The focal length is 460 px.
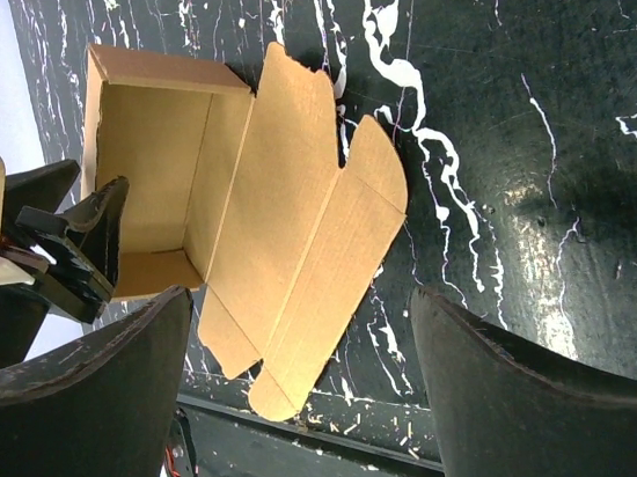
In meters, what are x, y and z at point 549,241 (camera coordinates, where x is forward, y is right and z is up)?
(0.184, 0.093, -0.001)

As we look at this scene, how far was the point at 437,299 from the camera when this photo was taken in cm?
12.8

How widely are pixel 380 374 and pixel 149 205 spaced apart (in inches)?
9.14

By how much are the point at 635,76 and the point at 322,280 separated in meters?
0.19

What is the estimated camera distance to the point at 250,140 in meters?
0.32

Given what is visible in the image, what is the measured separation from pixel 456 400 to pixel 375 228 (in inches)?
5.81

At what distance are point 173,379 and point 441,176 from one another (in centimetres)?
14.9

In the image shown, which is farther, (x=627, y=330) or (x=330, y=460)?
(x=330, y=460)

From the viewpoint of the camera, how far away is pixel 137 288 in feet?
1.20

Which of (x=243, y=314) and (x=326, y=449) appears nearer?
(x=326, y=449)

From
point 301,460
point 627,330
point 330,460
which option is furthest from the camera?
point 301,460

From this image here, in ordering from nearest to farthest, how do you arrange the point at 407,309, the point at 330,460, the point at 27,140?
the point at 407,309 < the point at 330,460 < the point at 27,140

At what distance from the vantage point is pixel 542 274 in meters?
0.19

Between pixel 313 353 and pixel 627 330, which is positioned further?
pixel 313 353

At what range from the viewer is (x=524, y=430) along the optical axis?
0.07 meters

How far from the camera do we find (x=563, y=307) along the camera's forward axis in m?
0.18

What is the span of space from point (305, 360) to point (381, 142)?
16.1cm

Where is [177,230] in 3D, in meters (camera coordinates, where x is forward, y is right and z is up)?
(0.405, -0.126, 0.007)

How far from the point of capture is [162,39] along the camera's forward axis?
15.20 inches

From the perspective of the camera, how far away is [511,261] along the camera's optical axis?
0.20 metres

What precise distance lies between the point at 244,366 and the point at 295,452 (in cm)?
7.7

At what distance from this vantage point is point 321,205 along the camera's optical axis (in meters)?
0.28

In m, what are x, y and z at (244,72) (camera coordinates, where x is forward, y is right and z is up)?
(0.310, -0.051, 0.114)
